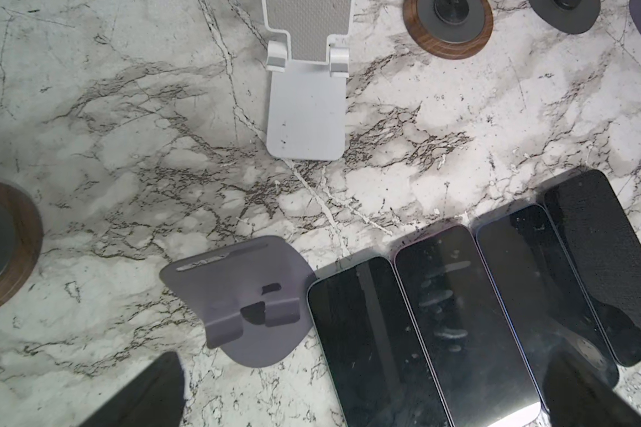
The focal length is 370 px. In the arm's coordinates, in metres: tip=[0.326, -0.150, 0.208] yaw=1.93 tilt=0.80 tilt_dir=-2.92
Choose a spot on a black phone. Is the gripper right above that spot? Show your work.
Black phone: at (397, 419)
Spot straight below the gripper: (322, 325)
Offset right in the image ≈ 0.055 m
Offset up in the image ≈ -0.059 m
Image right, in the arm's axes = (cos(yaw), sin(yaw)) = (cos(1.93), sin(1.93)) = (-0.352, 0.936)
Image up, in the arm's axes = (-sin(yaw), cos(yaw)) = (-0.936, -0.352)
Move = offset right × image right + offset up × image up = 0.055 × (-0.352, 0.936) + (-0.059) × (-0.936, -0.352) = (0.036, 0.072) m
Goal = tip + move = (0.326, -0.150) + (0.036, 0.072) = (0.362, -0.078) m
Length of the move = √(0.036² + 0.072²) = 0.080 m
Lined up (within 0.02 m)? 0.080 ≥ 0.02, so no
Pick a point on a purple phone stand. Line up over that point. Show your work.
Purple phone stand: at (242, 285)
Spot straight below the gripper: (322, 325)
Offset right in the image ≈ -0.049 m
Offset up in the image ≈ 0.025 m
Image right, in the arm's axes = (cos(yaw), sin(yaw)) = (cos(1.93), sin(1.93)) = (-0.352, 0.936)
Image up, in the arm's axes = (-sin(yaw), cos(yaw)) = (-0.936, -0.352)
Move = offset right × image right + offset up × image up = -0.049 × (-0.352, 0.936) + 0.025 × (-0.936, -0.352) = (-0.006, -0.055) m
Goal = tip + move = (0.326, -0.150) + (-0.006, -0.055) = (0.320, -0.205) m
Length of the move = √((-0.006)² + (-0.055)²) = 0.055 m
Lined up before moving (within 0.02 m)? 0.055 ≥ 0.02, so no
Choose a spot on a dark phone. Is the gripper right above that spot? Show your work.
Dark phone: at (544, 299)
Spot straight below the gripper: (322, 325)
Offset right in the image ≈ 0.181 m
Offset up in the image ≈ 0.015 m
Image right, in the arm's axes = (cos(yaw), sin(yaw)) = (cos(1.93), sin(1.93)) = (-0.352, 0.936)
Image up, in the arm's axes = (-sin(yaw), cos(yaw)) = (-0.936, -0.352)
Move = offset right × image right + offset up × image up = 0.181 × (-0.352, 0.936) + 0.015 × (-0.936, -0.352) = (-0.078, 0.164) m
Goal = tip + move = (0.326, -0.150) + (-0.078, 0.164) = (0.248, 0.014) m
Length of the move = √((-0.078)² + 0.164²) = 0.182 m
Lined up (within 0.02 m)? 0.182 ≥ 0.02, so no
